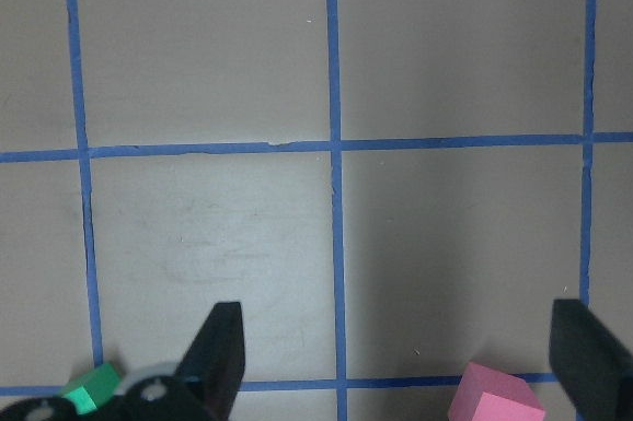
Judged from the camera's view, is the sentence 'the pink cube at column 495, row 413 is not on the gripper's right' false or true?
false

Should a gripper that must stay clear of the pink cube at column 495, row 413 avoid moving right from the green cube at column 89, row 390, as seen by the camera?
yes

